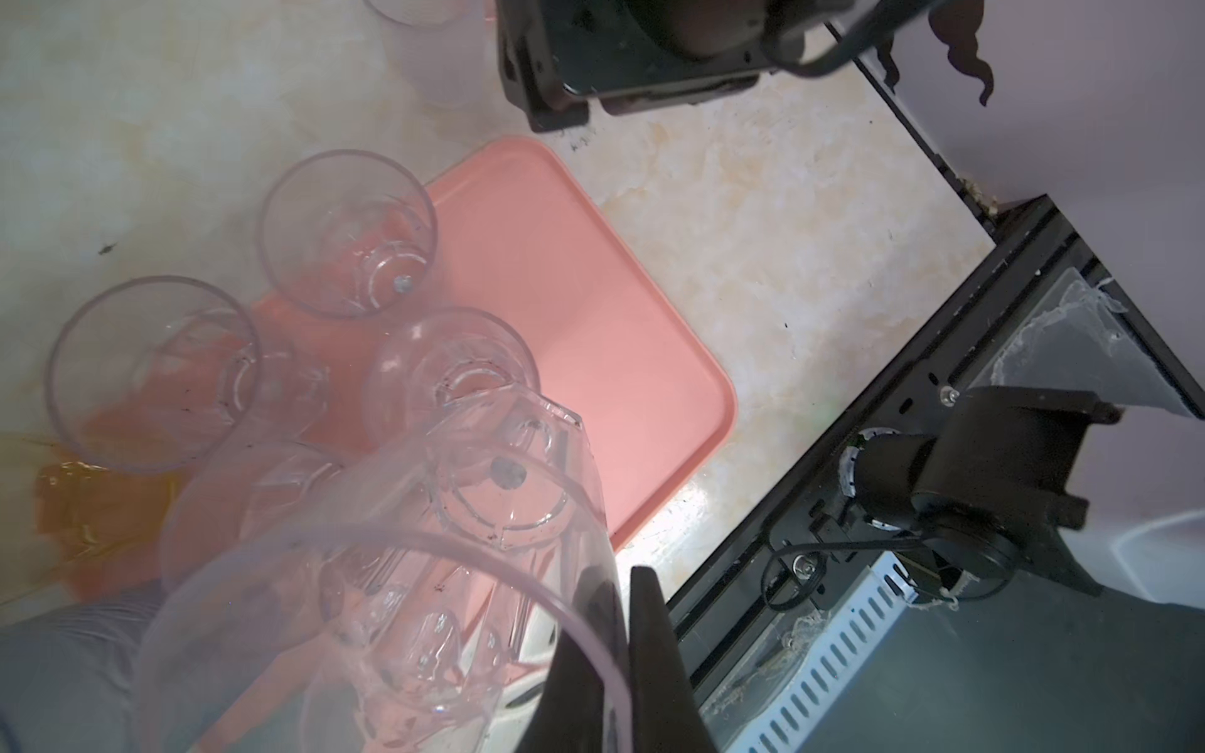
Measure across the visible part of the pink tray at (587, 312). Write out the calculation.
Actual size ≈ 27.4 cm
Opposite edges: (463, 161), (686, 482)
Apparent size = √((686 - 463)² + (482 - 161)²) = 391 px
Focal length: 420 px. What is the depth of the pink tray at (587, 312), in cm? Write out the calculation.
Distance = focal length · actual size / apparent size = 420 · 27.4 / 391 = 29.4 cm
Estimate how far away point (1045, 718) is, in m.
0.327
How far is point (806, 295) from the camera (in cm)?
35.1
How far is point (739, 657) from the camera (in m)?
0.299
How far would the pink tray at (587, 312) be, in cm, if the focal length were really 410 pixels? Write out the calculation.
Distance = focal length · actual size / apparent size = 410 · 27.4 / 391 = 28.7 cm
